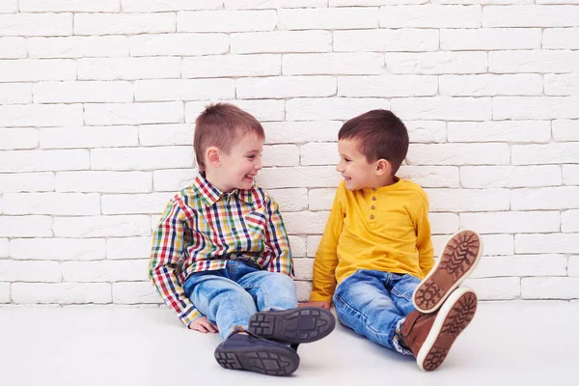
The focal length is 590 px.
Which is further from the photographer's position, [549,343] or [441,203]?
[441,203]

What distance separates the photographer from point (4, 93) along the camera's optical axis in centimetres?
233

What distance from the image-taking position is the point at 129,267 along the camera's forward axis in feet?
7.80

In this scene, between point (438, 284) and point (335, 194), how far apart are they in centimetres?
79

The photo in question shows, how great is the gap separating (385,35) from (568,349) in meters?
1.29

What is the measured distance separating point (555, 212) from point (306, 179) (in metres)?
1.00

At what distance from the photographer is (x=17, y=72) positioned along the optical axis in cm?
232

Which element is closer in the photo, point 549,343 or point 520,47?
point 549,343

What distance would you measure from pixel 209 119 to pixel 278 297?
2.31ft

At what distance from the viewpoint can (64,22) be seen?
2.30 metres

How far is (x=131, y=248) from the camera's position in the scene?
2.37 metres

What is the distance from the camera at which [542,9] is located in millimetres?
2277

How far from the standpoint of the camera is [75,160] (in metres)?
2.34

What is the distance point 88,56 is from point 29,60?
0.23 metres

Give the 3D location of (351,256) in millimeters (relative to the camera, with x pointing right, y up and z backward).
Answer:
(234, -237, -2211)

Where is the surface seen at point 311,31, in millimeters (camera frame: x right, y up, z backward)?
(84, 629, -2291)

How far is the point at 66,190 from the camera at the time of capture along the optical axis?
2354mm

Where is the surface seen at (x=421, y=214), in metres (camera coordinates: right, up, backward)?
(0.49, -0.08, -2.20)

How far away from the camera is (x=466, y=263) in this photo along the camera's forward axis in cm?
165

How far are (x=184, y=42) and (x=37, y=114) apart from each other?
652mm
